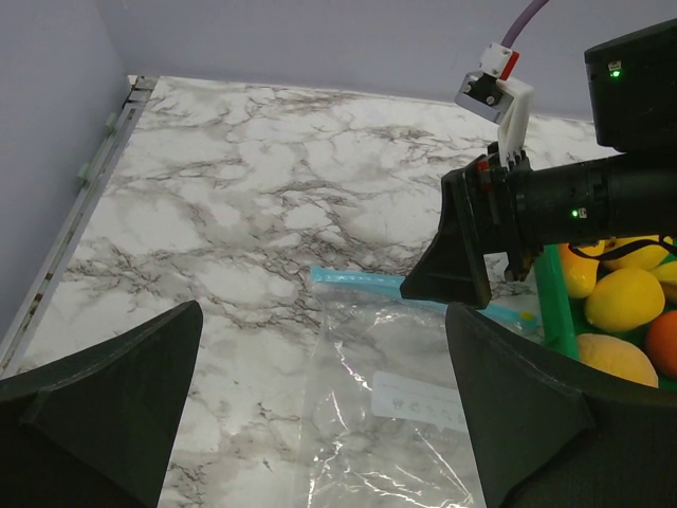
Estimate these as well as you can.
[INFO] nearest to cam (point (34, 469)|point (391, 329)): Point (34, 469).
[INFO] nearest to cam (point (615, 357)|point (582, 110)): Point (615, 357).
[INFO] nearest to cam (point (446, 380)|point (637, 177)): Point (637, 177).
[INFO] point (366, 420) depth (from camera): 0.409 m.
[INFO] measured distance point (582, 110) to point (366, 420): 0.600 m.
